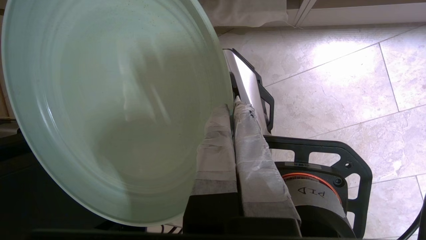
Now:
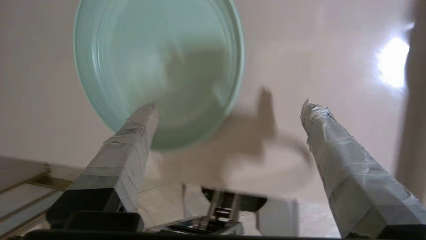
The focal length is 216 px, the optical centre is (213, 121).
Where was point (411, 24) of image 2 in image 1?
out of view
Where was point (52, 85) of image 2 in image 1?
out of view
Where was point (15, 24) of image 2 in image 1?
out of view
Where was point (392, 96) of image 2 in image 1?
out of view
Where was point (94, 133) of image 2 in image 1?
out of view
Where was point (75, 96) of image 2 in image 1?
out of view
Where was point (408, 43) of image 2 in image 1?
out of view
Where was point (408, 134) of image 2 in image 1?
out of view
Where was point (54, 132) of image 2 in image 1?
out of view
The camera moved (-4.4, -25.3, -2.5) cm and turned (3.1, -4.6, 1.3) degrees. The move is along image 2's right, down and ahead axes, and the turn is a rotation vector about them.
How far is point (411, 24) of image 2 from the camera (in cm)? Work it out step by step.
Match in image 1: out of view, so can't triangulate
Estimated depth ≈ 13.8 cm
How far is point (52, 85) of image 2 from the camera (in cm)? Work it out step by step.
Match in image 1: out of view, so can't triangulate
Estimated depth ≈ 27.0 cm
